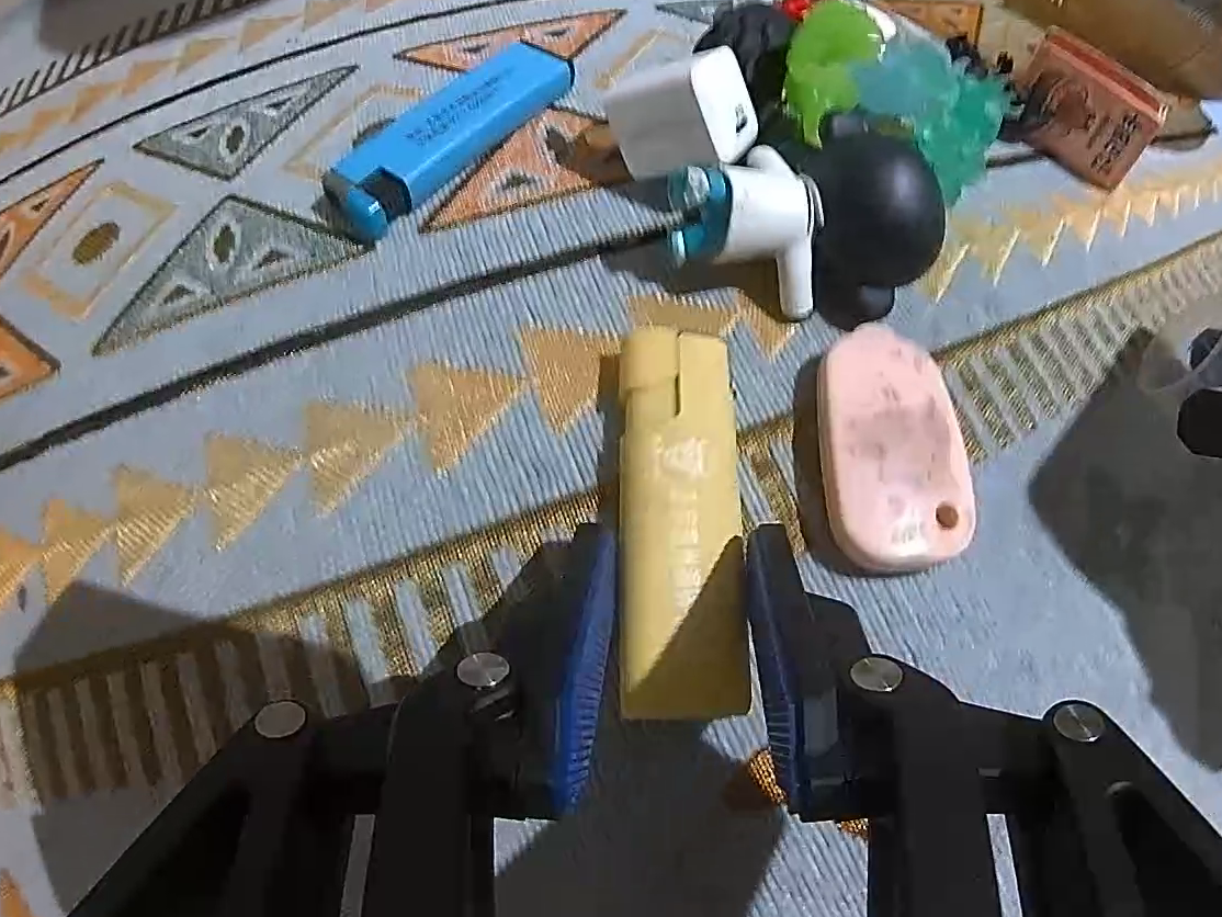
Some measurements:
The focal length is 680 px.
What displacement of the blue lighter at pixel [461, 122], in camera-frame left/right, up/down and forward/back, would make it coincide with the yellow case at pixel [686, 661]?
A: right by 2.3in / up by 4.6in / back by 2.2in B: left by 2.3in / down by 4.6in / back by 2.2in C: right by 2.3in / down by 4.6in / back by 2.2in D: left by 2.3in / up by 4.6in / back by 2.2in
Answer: C
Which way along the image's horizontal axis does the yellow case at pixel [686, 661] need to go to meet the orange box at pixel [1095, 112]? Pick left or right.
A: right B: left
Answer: A
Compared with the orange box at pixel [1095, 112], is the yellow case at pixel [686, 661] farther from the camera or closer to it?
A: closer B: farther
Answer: A
